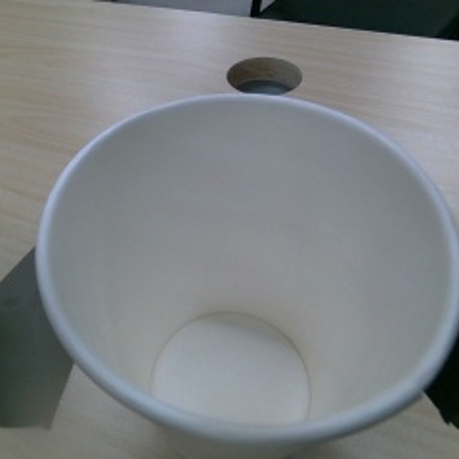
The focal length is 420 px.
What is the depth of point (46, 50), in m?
0.321
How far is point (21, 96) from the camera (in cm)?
27.9
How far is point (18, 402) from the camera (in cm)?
6.7
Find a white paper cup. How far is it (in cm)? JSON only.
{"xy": [251, 253], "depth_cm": 11.0}
